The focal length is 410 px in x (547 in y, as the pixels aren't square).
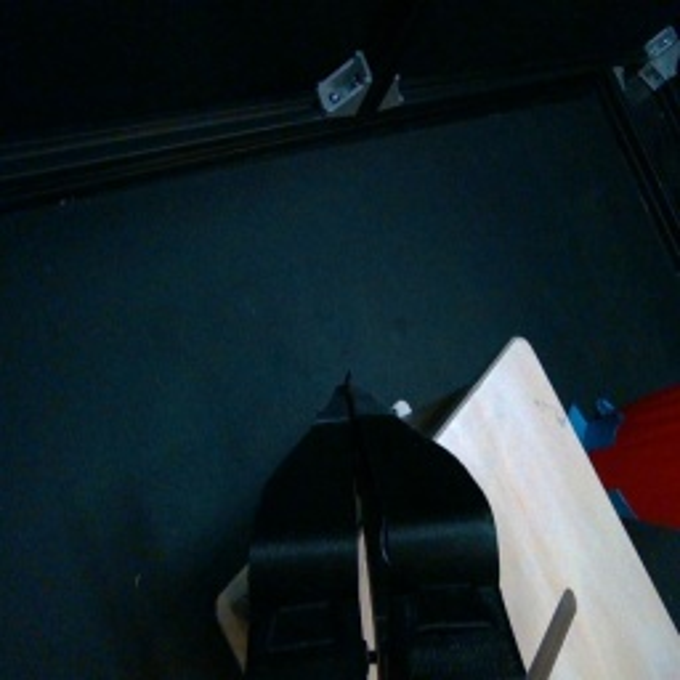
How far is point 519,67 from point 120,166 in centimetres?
37.7

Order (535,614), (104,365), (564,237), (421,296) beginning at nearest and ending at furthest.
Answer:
1. (535,614)
2. (104,365)
3. (421,296)
4. (564,237)

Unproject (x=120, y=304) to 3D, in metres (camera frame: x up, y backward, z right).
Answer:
(0.015, -0.214, -0.110)

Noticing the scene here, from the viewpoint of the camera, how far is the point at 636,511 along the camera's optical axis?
12.15 inches

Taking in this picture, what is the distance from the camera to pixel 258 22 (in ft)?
0.72

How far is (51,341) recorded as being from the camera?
197 mm

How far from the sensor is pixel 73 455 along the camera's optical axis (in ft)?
0.62

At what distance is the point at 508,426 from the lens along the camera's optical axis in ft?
0.55

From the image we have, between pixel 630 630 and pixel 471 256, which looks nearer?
pixel 630 630

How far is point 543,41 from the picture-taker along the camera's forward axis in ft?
1.29

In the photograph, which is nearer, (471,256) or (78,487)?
(78,487)

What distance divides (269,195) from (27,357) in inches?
5.89

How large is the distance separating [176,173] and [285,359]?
105 millimetres

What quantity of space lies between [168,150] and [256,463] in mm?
141

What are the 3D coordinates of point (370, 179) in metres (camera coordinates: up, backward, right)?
(0.093, -0.312, 0.028)

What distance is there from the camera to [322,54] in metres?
0.26

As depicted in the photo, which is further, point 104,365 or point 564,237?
point 564,237

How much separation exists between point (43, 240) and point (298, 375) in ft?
0.47

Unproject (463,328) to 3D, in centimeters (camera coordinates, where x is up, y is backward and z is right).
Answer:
(0.9, -31.7, 10.0)

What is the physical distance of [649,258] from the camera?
18.76 inches

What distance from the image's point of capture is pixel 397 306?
0.29 meters

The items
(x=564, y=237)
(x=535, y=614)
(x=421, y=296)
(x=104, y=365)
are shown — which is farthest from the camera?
(x=564, y=237)

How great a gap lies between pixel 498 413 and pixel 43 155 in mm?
231
